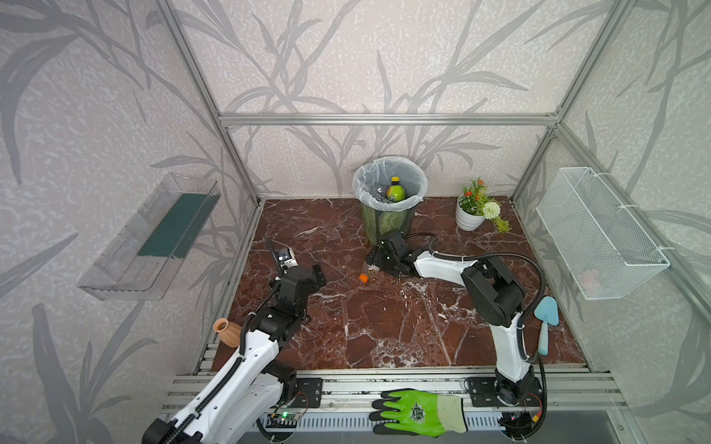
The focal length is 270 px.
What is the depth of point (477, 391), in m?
0.748
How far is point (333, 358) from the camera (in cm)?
81.1
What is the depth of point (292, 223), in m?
1.147
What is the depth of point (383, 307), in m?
0.911
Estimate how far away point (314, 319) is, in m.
0.888
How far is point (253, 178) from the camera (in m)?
1.177
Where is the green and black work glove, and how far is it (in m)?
(411, 411), 0.708 m
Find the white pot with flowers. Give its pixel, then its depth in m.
(475, 205), 1.029 m
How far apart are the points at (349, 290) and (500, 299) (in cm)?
53.8
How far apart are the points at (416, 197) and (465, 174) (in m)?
0.436
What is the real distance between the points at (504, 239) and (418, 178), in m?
0.454
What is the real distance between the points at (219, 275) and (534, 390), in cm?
107.8
